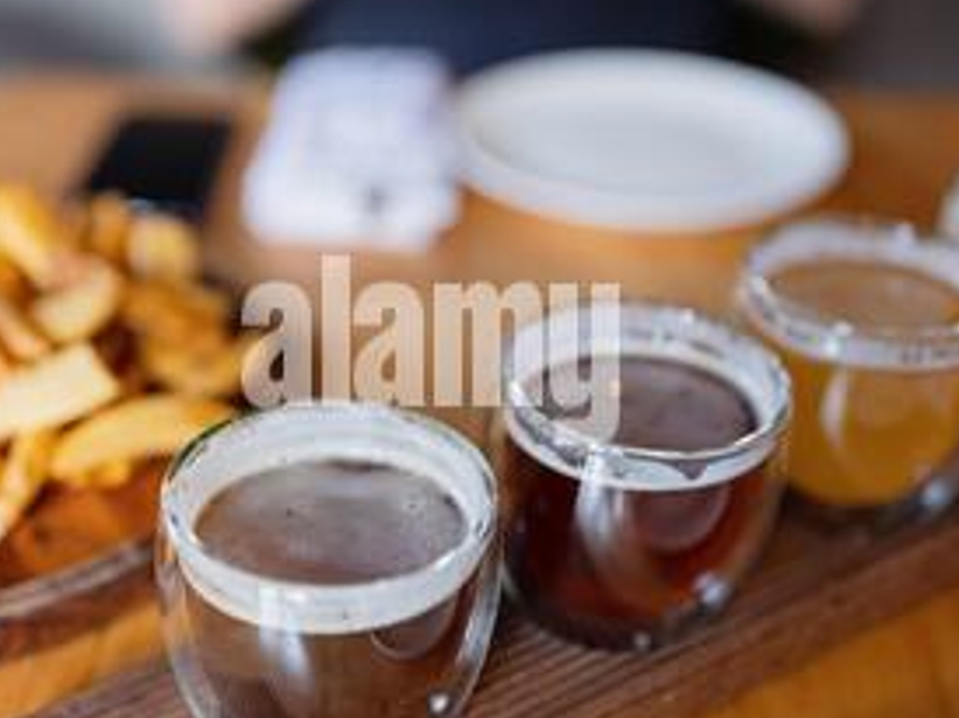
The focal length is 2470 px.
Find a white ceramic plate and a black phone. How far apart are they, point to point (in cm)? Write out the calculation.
White ceramic plate: pixel (645, 141), depth ≈ 113.8 cm
Black phone: pixel (162, 162), depth ≈ 108.5 cm
Offset in the image plane ≈ 21.7 cm
Depth offset = 113.8 - 108.5 = 5.3 cm
Total distance = √(offset in the image plane² + depth offset²) = √(21.7² + 5.3²) = 22.3 cm
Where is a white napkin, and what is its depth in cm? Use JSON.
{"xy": [355, 152], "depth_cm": 108.0}
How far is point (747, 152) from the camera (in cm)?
113.2
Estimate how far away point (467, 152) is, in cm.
110.4
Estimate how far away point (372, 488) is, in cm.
76.5
